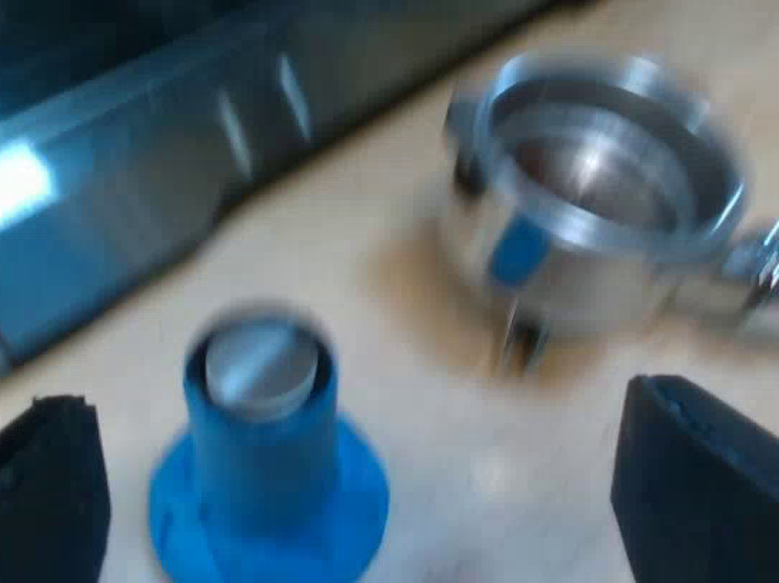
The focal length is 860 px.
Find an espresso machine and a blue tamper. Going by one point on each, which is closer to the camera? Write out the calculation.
Espresso machine: at (97, 69), depth ≈ 21.1 cm
Blue tamper: at (269, 493), depth ≈ 15.4 cm
Compare the depths: 15.4 < 21.1
Answer: blue tamper
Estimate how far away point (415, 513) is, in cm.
19.9
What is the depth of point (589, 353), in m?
0.228
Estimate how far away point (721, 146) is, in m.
0.192
